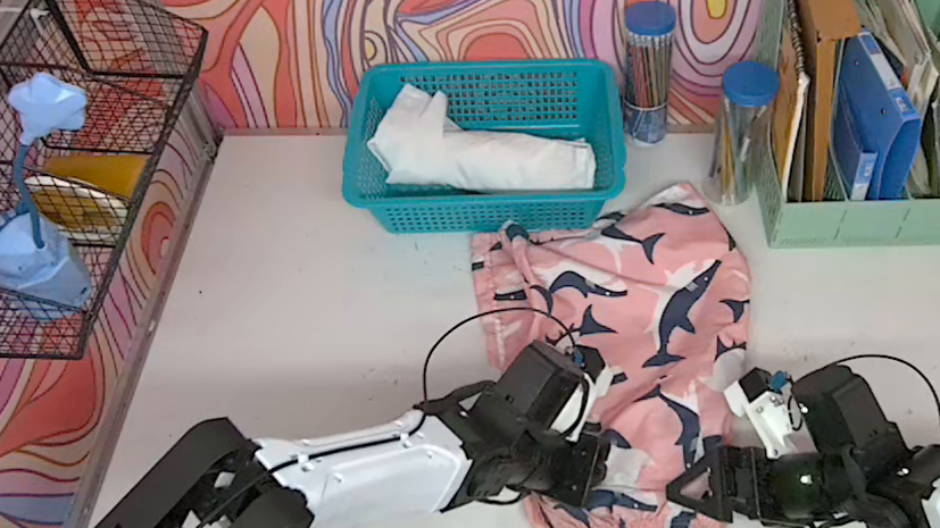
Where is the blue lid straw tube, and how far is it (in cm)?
(750, 93), 98.0 cm
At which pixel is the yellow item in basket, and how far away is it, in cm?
(90, 197), 71.9 cm
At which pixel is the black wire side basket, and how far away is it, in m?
(28, 189), 0.715 m
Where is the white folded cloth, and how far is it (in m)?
(416, 142), 1.117 m
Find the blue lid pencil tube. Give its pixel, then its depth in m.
(647, 59), 1.109 m
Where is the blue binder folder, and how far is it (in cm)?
(879, 117), 97.0 cm
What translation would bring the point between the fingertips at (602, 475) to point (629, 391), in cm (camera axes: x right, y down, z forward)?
3.3, -7.3, 7.2
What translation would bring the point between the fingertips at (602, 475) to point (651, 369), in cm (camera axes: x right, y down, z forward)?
6.1, -9.3, 9.6
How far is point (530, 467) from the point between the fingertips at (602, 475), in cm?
16.4
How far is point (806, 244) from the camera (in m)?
1.078
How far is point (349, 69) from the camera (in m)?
1.186
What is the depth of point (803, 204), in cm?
104.3
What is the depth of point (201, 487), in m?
0.466
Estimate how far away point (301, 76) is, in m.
1.189
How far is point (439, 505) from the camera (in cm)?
62.4
